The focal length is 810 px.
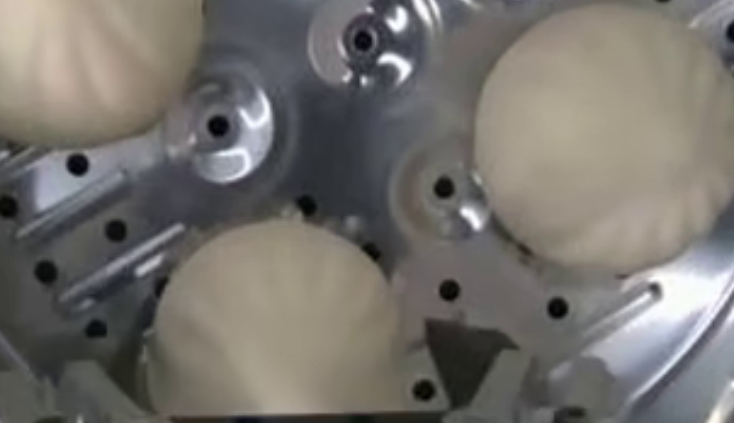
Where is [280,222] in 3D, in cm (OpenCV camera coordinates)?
(-2.5, 0.3, 23.1)

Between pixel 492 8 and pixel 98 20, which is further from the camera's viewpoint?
pixel 492 8

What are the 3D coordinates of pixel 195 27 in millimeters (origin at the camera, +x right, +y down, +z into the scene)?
(-45, -48, 204)

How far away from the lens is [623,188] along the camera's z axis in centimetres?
21.3

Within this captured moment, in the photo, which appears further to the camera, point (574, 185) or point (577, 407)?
point (574, 185)

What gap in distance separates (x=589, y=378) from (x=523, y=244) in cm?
6.1

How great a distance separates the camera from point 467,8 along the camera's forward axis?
227 mm

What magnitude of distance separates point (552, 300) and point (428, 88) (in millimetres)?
71

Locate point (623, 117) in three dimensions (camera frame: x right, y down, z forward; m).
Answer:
(0.063, -0.024, 0.209)

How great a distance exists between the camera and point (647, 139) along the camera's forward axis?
210mm

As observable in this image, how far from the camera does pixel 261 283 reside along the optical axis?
232 millimetres

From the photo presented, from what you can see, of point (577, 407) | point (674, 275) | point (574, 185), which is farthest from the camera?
point (674, 275)

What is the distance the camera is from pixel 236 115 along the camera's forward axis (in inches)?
8.68

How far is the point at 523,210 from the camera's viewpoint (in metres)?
0.22

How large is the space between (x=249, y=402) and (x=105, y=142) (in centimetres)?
8.2

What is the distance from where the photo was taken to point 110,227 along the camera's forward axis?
22.0 centimetres

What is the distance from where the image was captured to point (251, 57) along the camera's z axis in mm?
220

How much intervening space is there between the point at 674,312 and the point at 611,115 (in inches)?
2.49

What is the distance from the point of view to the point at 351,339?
0.777 ft

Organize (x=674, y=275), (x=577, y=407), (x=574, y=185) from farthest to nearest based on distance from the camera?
(x=674, y=275) → (x=574, y=185) → (x=577, y=407)

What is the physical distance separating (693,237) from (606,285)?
0.095 feet

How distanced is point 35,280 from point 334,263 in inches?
3.37
